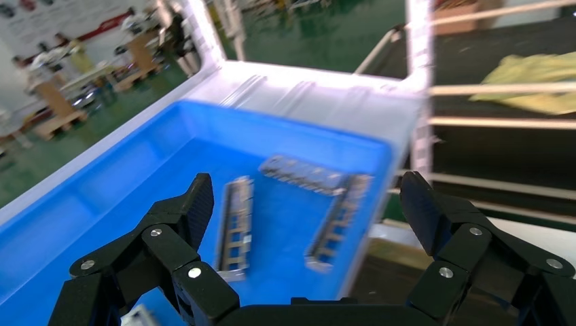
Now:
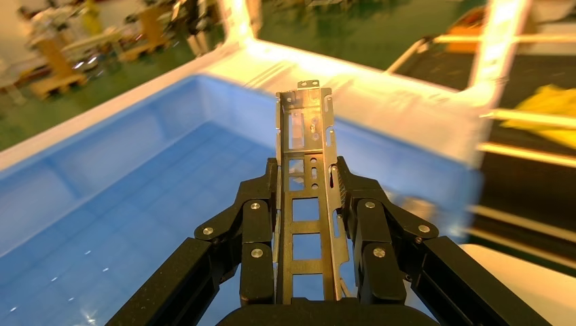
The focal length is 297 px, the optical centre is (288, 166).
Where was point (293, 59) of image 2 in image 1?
[263, 72]
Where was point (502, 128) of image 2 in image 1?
[471, 101]
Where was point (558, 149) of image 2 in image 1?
[520, 113]
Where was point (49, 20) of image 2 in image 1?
[44, 64]
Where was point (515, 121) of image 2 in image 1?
[480, 94]
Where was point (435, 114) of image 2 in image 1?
[384, 102]
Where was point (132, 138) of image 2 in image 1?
[133, 161]
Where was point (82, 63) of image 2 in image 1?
[80, 100]
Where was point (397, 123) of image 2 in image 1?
[352, 115]
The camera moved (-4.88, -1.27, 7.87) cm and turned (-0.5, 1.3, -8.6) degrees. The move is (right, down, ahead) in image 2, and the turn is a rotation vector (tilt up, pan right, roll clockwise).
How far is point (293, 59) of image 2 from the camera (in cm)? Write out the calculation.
Match in image 1: (263, 72)
Lens distortion: small
Corrected for the turn = (263, 72) rotated by (0.5, -1.3, 8.6) degrees = (271, 66)
Disparity in x = 271 - 293 = -22 px
Pixels from centre = 271 - 288 = -17 px
Depth = (focal length × move right - pixels from centre × move ahead) / disparity = (297 × (-4.88) - (-17) × 7.87) / (-22) = (-1449.36 - (-133.79)) / (-22) = -1315.57 / (-22) = 59.8 cm
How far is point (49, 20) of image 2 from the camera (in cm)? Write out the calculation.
Match in image 1: (44, 64)
Lens distortion: small
Corrected for the turn = (44, 64) rotated by (0.5, -1.3, 8.6) degrees = (50, 22)
Disparity in y = 22 - 20 = 2 px, too small to triangulate
Depth by eye ≈ 322.1 cm
